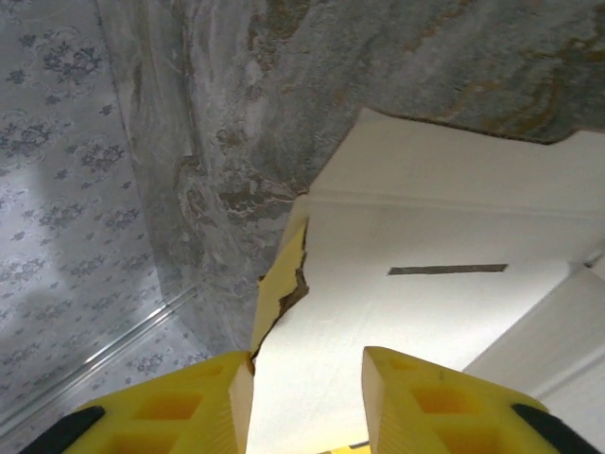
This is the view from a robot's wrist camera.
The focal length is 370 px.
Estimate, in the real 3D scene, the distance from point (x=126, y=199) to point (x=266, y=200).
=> 29.4 centimetres
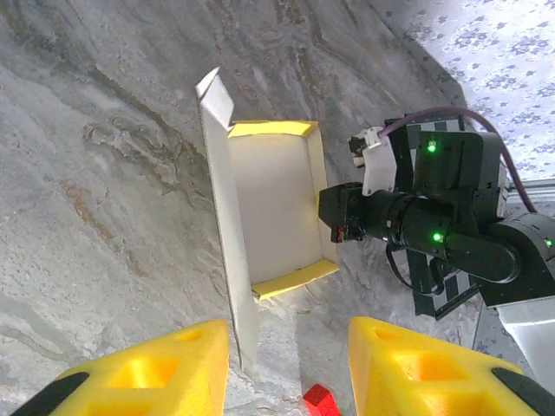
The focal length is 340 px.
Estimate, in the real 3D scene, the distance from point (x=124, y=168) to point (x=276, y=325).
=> 27.0 centimetres
